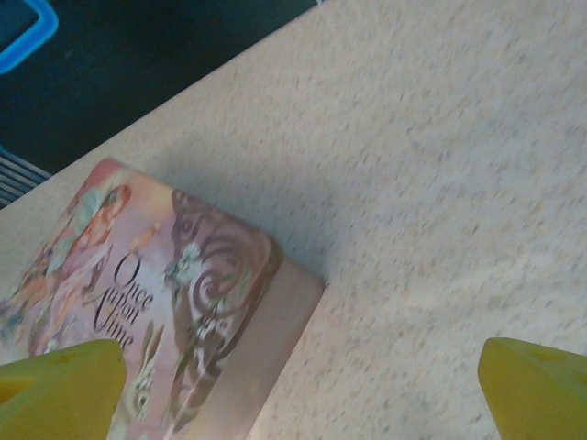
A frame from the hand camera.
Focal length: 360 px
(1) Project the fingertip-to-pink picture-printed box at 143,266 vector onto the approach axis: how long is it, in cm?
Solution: about 14.6 centimeters
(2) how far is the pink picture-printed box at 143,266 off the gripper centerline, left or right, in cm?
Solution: left: 11.0 centimeters
